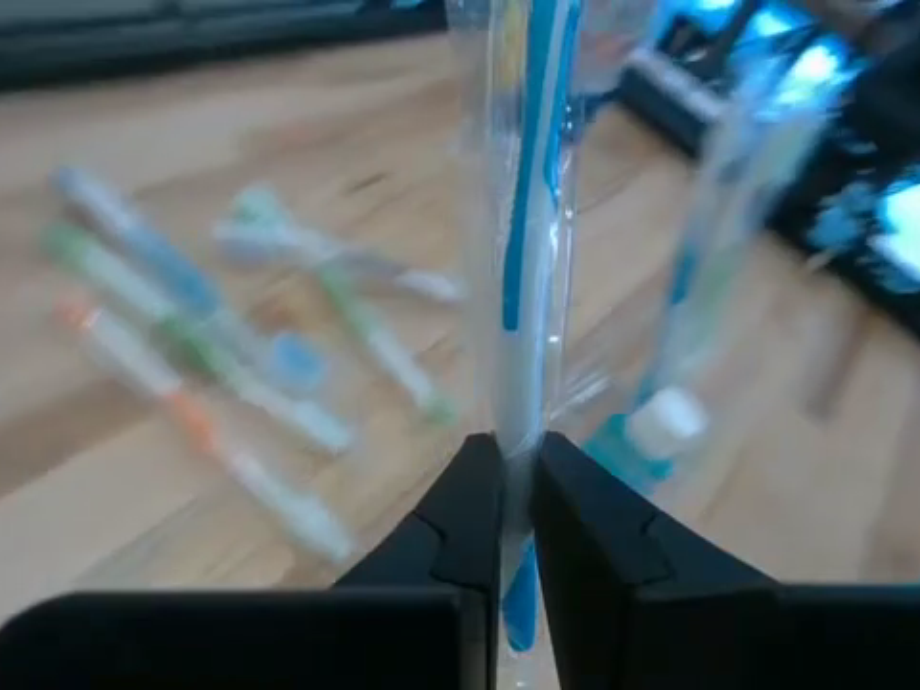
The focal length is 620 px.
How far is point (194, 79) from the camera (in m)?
0.431
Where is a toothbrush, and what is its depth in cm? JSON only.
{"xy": [119, 347], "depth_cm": 29.0}
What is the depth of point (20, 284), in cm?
29.1
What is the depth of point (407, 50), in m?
0.568
